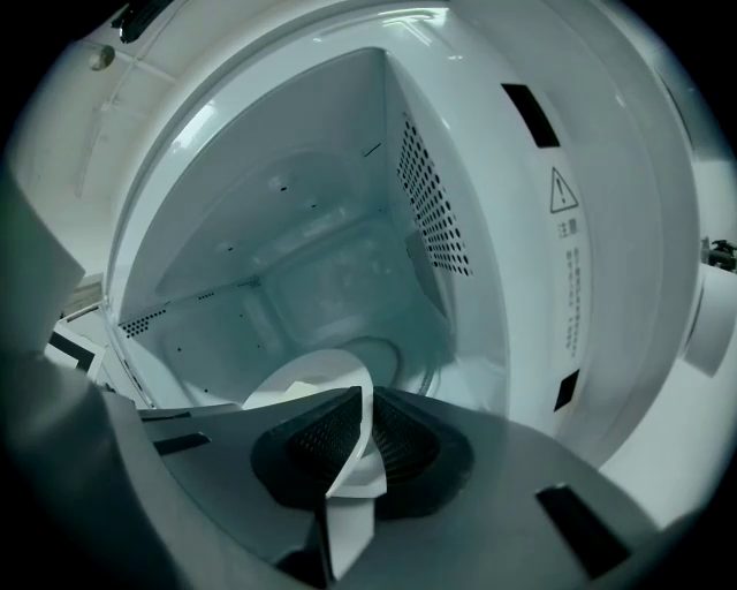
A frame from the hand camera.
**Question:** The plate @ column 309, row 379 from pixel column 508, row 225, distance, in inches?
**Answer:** Estimated: 6.8 inches.

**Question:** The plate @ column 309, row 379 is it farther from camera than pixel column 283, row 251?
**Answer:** no

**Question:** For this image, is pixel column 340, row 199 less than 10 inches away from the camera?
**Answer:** yes

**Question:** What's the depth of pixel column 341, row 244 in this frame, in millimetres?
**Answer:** I'd say 286 millimetres.

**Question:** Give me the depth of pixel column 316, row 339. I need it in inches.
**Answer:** Around 13.4 inches.

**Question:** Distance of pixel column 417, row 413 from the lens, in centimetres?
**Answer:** It's about 7.2 centimetres away.

